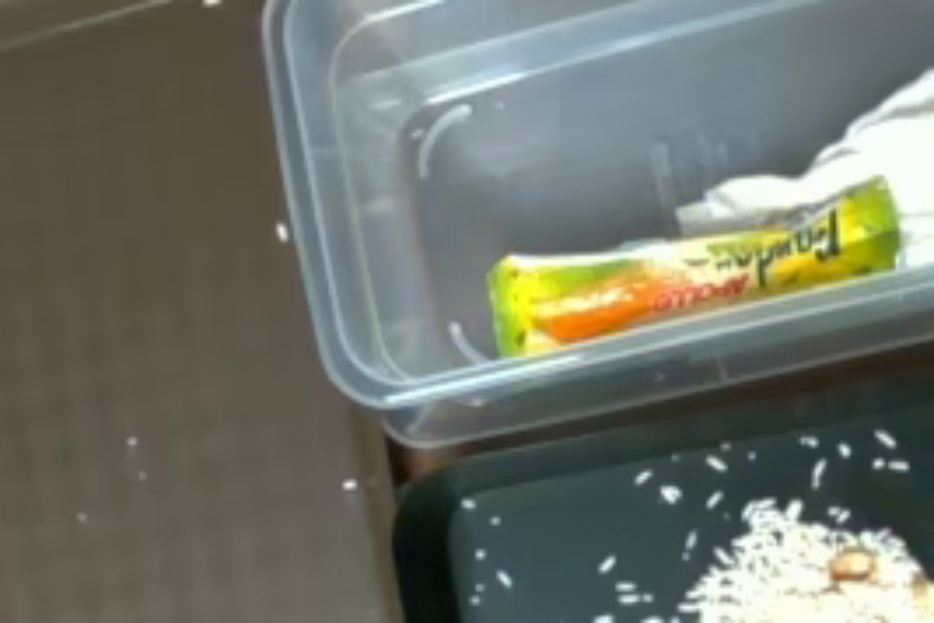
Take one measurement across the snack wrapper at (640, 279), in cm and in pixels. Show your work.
Physical size ~ 13.2 cm
Edge pixels: (494, 312), (897, 224)
Apparent size = sqrt((897 - 494)**2 + (312 - 224)**2) = 412 px
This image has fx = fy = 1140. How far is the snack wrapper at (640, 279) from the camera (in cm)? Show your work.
Distance = focal length * physical size / apparent size = 1140 * 13.2 / 412 = 36.5 cm
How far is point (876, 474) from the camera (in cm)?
37.7
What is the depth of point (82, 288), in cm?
42.5
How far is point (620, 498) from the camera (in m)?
0.388
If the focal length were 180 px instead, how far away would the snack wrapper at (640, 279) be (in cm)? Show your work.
Distance = focal length * physical size / apparent size = 180 * 13.2 / 412 = 5.8 cm
